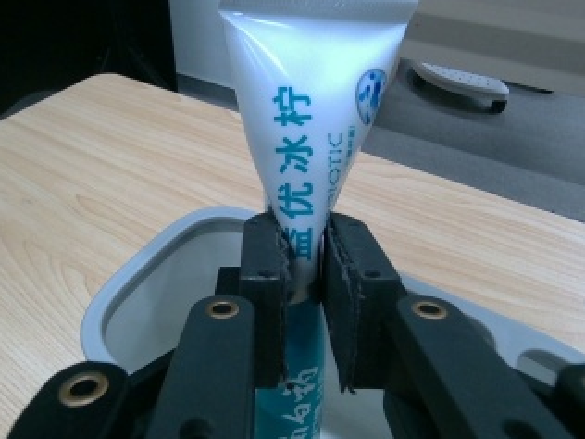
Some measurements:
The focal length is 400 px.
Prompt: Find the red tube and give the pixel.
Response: not in frame

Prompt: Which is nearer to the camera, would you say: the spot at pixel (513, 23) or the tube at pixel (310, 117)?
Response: tube at pixel (310, 117)

